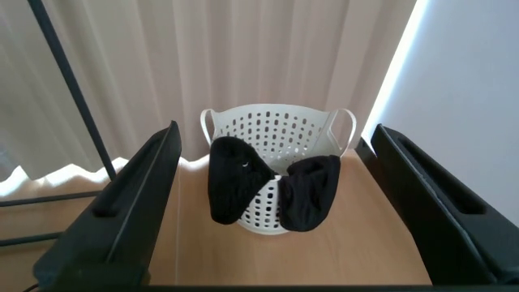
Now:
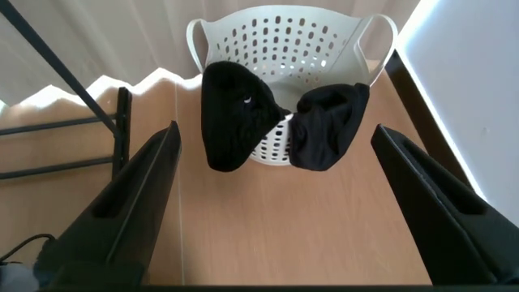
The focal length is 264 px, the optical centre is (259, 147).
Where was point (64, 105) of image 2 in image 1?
[80, 181]
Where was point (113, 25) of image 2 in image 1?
[139, 116]
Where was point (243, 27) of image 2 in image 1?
[241, 118]
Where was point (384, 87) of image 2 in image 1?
[360, 169]
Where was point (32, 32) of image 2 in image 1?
[87, 114]
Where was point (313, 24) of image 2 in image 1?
[295, 117]
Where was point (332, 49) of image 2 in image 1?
[311, 136]
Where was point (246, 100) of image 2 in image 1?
[244, 165]
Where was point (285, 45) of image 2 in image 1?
[274, 134]
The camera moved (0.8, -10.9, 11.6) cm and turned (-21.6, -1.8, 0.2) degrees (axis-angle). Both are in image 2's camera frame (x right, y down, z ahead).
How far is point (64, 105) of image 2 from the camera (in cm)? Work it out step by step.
In image 1: (80, 181)
Lens distortion: small
Without the rotation = (80, 181) rotated by (21.6, 1.8, -0.2) degrees = (88, 81)
Parallax in x = 88 - 64 = 24 px
Pixels from centre = 88 - 259 = -171 px
Depth = (focal length * move right - pixels from centre * move ahead) / parallax = (264 * 0.8 - (-171) * 11.6) / 24 = (211.2 - (-1983.6)) / 24 = 2194.8 / 24 = 91.5 cm
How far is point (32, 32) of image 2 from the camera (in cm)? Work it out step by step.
In image 1: (87, 114)
Lens distortion: too large to triangulate
Depth: about 49.0 cm
